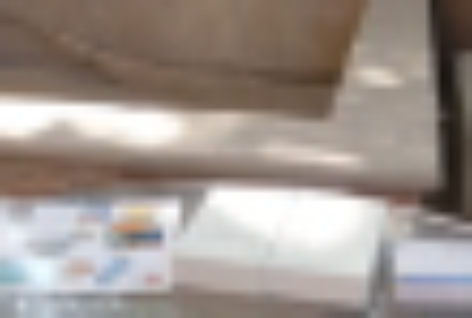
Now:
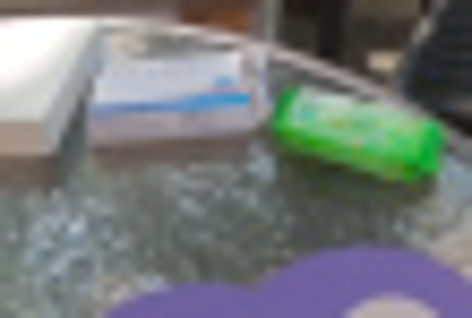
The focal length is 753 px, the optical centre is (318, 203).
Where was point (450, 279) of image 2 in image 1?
out of view
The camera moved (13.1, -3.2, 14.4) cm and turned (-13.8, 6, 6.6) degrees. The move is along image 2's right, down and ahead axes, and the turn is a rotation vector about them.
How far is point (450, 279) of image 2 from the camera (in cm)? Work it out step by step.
Match in image 1: out of view, so can't triangulate
Depth ≈ 34.5 cm
